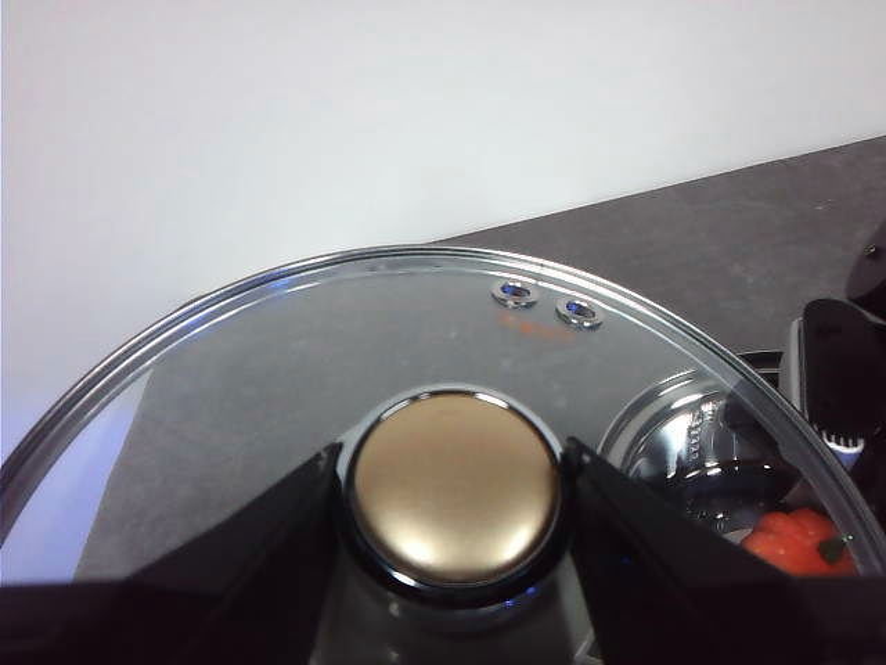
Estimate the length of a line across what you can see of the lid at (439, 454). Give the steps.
True span ≈ 21.8 cm
Edge pixels: (11, 454), (829, 454)
Span in the image = 829 − 11 = 818 px
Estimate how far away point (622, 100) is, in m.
0.794
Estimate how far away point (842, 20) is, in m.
0.772
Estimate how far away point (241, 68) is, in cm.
69.3
